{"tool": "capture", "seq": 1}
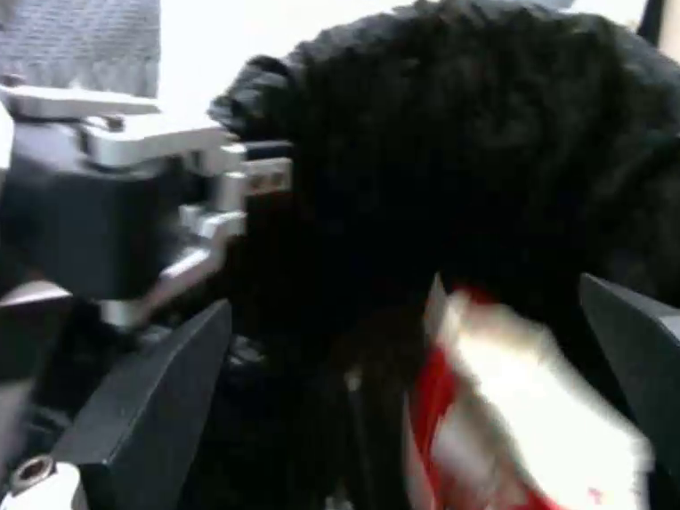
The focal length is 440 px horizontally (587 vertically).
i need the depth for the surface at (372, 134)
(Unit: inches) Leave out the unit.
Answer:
8.4
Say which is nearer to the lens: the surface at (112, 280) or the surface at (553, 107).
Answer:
surface at (112, 280)
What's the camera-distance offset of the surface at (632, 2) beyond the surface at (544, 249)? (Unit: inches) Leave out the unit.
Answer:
35.7
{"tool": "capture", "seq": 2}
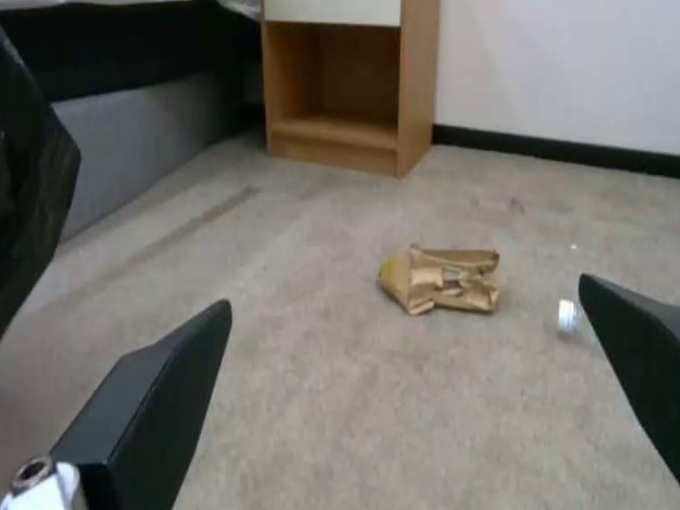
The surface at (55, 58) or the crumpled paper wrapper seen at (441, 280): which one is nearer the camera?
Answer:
crumpled paper wrapper seen at (441, 280)
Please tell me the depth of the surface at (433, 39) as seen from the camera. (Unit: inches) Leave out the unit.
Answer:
47.9
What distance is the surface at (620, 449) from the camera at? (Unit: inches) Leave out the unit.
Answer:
17.0
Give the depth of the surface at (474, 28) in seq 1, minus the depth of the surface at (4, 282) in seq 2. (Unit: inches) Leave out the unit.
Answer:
-3.5
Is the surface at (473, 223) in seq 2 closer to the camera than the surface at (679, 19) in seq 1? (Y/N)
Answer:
Y.
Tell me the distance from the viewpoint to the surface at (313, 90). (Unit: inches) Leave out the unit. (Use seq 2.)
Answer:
54.3
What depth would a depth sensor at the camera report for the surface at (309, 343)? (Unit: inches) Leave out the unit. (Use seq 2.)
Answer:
22.9
